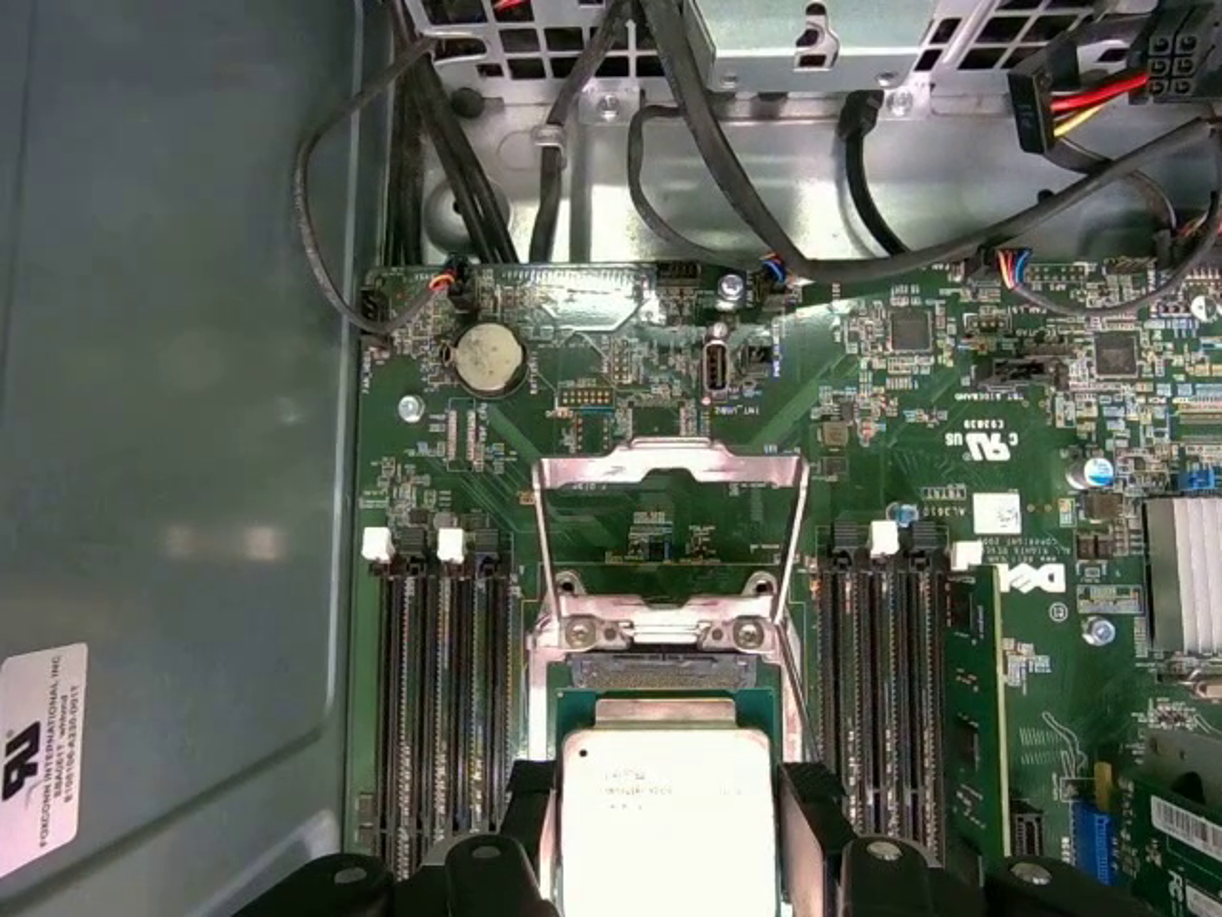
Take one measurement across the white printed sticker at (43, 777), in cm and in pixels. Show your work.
Real size: about 3.1 cm
Edges: (43, 650), (43, 856)
Size in the image = 856 - 650 = 206 px
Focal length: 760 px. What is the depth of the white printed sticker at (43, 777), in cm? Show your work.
Distance = focal length * real size / size in the image = 760 * 3.1 / 206 = 11.4 cm
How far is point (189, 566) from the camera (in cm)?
14.5
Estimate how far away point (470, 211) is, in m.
0.240
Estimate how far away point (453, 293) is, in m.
0.214
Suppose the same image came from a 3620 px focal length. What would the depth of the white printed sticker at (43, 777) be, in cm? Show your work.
Distance = focal length * real size / size in the image = 3620 * 3.1 / 206 = 54.5 cm
